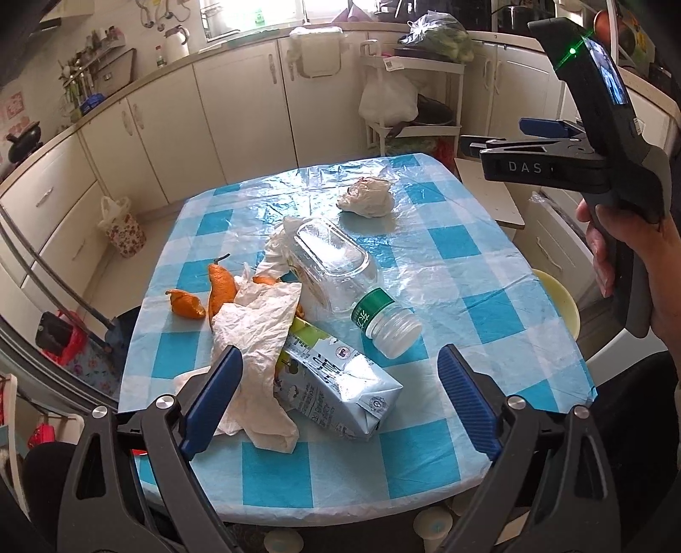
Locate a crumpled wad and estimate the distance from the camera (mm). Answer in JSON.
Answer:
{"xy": [366, 198], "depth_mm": 332}

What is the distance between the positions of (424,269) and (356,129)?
1005mm

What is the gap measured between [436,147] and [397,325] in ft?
3.344

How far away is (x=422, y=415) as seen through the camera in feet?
0.595

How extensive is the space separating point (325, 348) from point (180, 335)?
0.569 ft

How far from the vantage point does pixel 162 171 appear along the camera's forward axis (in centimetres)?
102.3

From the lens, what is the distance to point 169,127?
0.871 m

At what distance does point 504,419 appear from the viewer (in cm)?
6.3

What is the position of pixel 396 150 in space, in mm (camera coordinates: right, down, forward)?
(230, -498, 939)

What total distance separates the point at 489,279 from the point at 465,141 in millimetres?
159

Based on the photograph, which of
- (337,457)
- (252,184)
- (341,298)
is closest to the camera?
(337,457)

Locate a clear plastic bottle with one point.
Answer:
[341,272]

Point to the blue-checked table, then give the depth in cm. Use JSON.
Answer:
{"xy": [460, 272], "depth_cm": 27.5}

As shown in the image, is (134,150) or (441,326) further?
(134,150)

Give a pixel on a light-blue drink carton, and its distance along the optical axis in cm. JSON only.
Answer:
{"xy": [341, 383], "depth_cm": 16.7}

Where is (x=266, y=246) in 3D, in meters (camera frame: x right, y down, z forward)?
(-0.089, -0.037, 0.311)

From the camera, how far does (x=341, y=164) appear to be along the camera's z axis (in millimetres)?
450

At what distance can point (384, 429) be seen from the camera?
0.583 feet

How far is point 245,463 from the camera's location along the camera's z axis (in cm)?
16.1

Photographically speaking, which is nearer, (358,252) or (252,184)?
(358,252)

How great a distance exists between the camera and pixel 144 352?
230mm
